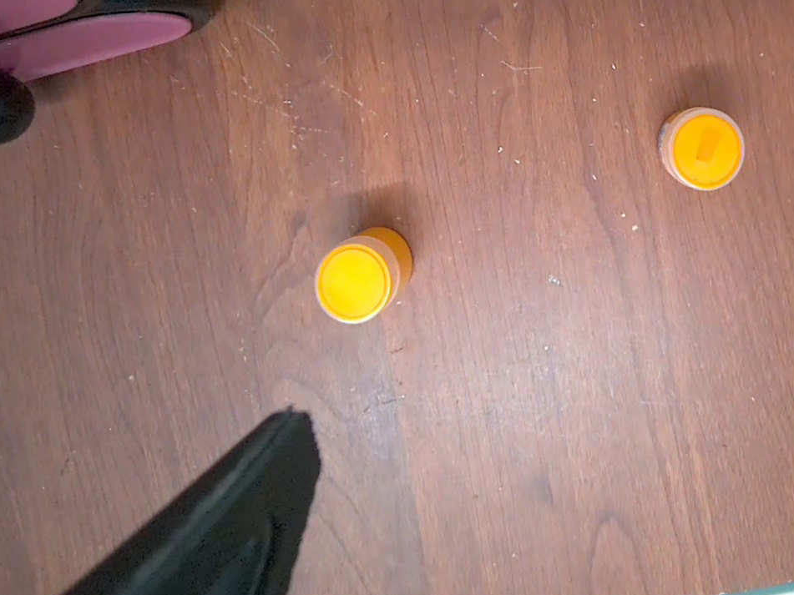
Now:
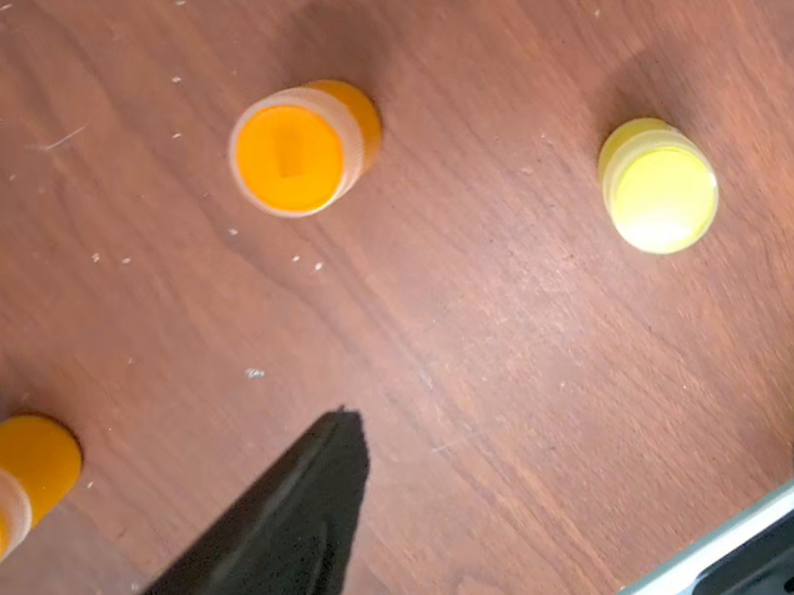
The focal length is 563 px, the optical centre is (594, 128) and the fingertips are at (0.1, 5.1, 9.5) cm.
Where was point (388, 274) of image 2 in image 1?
[675, 256]
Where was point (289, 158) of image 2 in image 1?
[706, 148]
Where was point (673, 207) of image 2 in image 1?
out of view
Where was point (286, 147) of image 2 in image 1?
[708, 141]
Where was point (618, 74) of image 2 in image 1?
out of view
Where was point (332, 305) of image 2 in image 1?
[629, 258]
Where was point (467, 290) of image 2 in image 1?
[721, 295]
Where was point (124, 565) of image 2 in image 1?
[384, 376]
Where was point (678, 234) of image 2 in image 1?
out of view
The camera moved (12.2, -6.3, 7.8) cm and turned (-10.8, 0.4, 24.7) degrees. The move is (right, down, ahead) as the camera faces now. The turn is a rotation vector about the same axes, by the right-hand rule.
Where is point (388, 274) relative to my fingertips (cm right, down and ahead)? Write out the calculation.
In image 1: (675, 256)
Lens distortion: small
Without the rotation = (675, 256) rotated by (10.8, -0.4, -24.7) degrees = (693, 107)
Shift in x = 693 - 388 = 305 px
Pixels from centre = 693 - 594 = 99 px
Depth = (focal length * move right - pixels from centre * move ahead) / shift = (563 * 12.2 - 99 * 7.8) / 305 = (6868.6 - 772.2) / 305 = 6096.4 / 305 = 20.0 cm
Right of the camera ≈ -7.3 cm
Down from the camera ≈ 4.9 cm
Offset = (right, down, depth) - fingertips = (-7.3, 4.9, 20.0) - (0.1, 5.1, 9.5) = (-7.4, -0.2, 10.5) cm
Between the fingers? no
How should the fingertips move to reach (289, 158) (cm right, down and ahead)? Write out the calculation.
In image 1: (706, 148)
Lens distortion: small
Without the rotation = (706, 148) rotated by (10.8, -0.4, -24.7) degrees = (679, -5)
Shift in x = 679 - 289 = 390 px
Pixels from centre = 679 - 594 = 85 px
Depth = (focal length * move right - pixels from centre * move ahead) / shift = (563 * 12.2 - 85 * 7.8) / 390 = (6868.6 - 663) / 390 = 6205.6 / 390 = 15.9 cm
Right of the camera = (x - centre x) * depth / focal length = (289 - 594) * 15.9 / 563 = -8.6 cm
Down from the camera = (y - centre y) * depth / focal length = (158 - 128) * 15.9 / 563 = 0.8 cm
Offset = (right, down, depth) - fingertips = (-8.6, 0.8, 15.9) - (0.1, 5.1, 9.5) = (-8.7, -4.3, 6.4) cm
Between the fingers? no
